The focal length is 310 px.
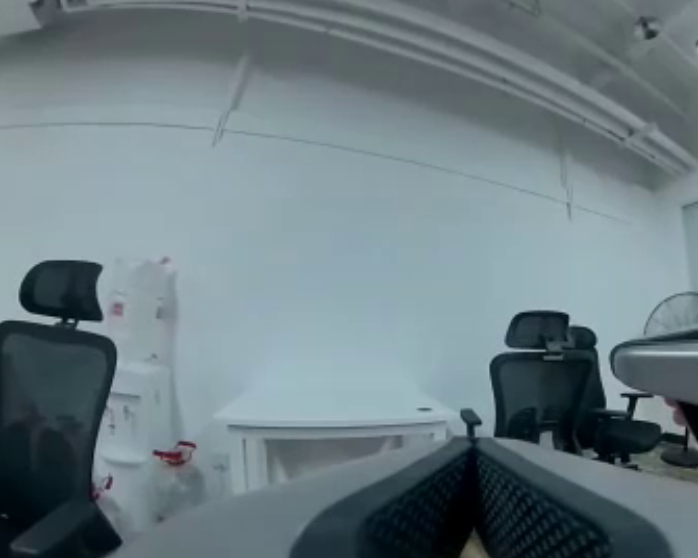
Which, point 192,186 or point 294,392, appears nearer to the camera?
point 294,392

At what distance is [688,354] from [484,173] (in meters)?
2.024

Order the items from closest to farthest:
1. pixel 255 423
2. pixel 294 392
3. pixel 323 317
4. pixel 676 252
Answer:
pixel 255 423
pixel 294 392
pixel 323 317
pixel 676 252

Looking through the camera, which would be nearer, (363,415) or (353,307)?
(363,415)

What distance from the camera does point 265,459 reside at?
4.750ft

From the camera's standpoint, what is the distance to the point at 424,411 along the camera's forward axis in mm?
1155

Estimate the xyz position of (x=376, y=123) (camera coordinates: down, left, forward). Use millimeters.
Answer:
(-929, -119, 1830)

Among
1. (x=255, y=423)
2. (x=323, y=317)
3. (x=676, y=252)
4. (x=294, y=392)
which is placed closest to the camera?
(x=255, y=423)

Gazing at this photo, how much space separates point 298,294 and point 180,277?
0.593 m

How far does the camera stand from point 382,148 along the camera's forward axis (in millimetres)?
1800

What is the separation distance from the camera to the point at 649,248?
1.908 metres

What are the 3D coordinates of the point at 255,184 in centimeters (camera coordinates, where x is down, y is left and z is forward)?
(-48.6, 50.0, 169.8)

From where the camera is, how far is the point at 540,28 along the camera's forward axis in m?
1.787

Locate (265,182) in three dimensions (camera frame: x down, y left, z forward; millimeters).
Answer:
(-500, 448, 1706)

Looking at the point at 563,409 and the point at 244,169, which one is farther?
the point at 244,169

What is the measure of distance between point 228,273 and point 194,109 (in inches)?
38.18

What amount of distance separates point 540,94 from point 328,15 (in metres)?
1.305

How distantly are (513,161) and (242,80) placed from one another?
1.795 meters

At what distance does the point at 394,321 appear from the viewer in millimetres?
1647

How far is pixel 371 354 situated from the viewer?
1.610 m

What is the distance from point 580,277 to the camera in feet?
5.877

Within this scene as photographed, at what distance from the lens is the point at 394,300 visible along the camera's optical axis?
1.664 meters

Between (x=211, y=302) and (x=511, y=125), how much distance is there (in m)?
2.197
